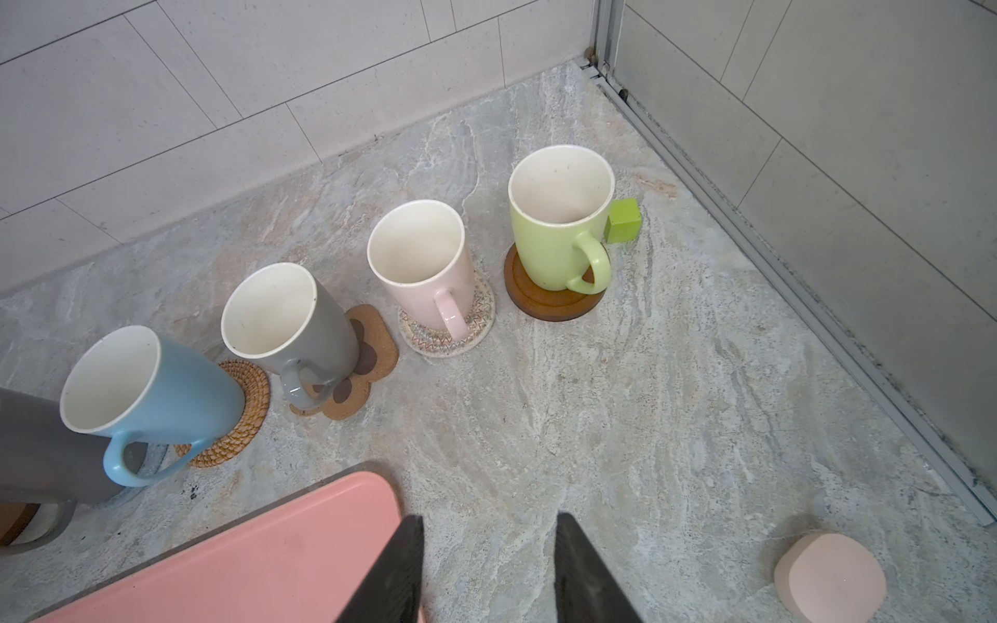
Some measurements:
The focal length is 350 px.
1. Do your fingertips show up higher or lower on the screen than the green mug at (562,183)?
Lower
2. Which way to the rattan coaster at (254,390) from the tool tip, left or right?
Left
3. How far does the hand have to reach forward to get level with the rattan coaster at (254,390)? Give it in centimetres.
24.3 cm
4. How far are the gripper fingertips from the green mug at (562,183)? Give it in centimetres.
29.0 cm
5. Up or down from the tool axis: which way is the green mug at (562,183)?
Up
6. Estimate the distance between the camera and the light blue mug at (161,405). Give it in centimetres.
27.7 cm
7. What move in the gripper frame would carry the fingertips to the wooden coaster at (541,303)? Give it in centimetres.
Right 5.6 cm, down 4.8 cm and forward 26.6 cm
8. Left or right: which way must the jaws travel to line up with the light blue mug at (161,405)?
Left
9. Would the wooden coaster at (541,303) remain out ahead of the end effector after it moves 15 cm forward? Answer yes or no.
Yes
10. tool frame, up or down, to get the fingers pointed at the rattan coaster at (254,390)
Down
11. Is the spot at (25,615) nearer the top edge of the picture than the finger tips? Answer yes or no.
No
